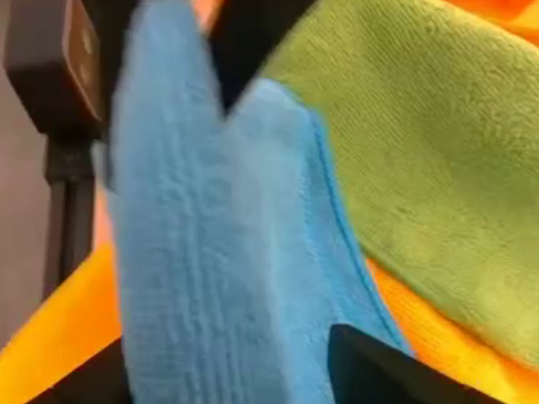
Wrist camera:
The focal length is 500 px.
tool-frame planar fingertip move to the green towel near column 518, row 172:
Right by 10.6 cm; up by 2.2 cm.
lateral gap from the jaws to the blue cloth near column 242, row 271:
Left by 0.4 cm.
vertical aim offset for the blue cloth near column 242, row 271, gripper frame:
Up by 2.8 cm.
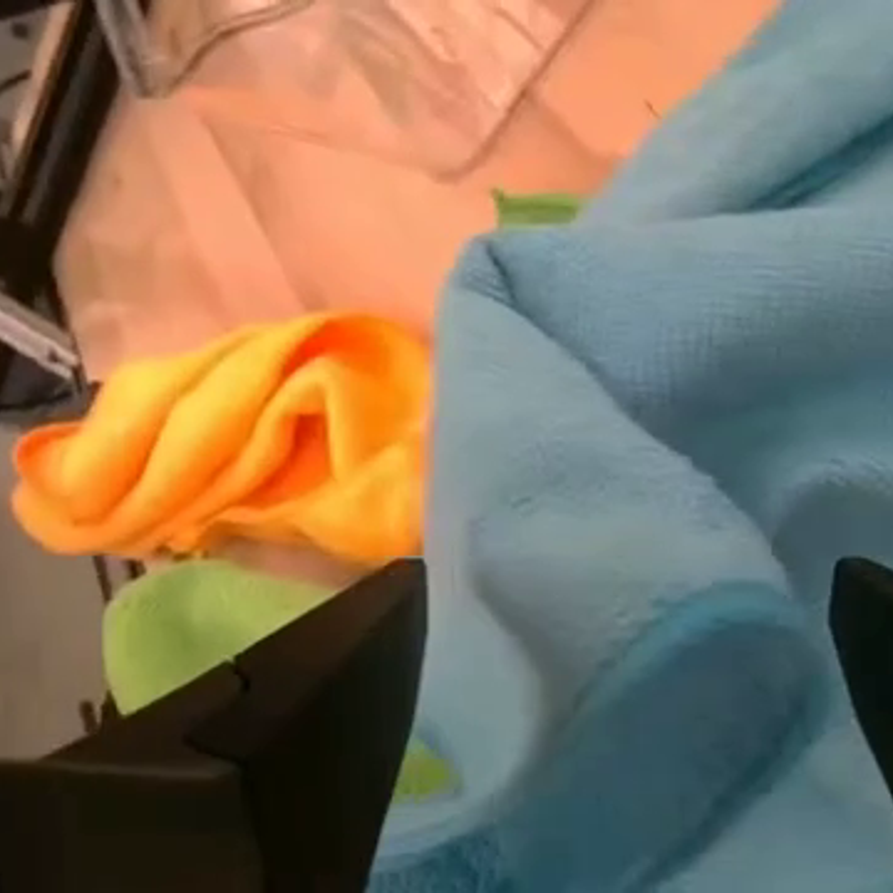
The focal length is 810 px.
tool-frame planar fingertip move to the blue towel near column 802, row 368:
Right by 2.8 cm; up by 2.2 cm.
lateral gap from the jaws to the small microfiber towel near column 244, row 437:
Left by 14.3 cm.
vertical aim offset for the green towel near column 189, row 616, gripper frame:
Down by 9.6 cm.
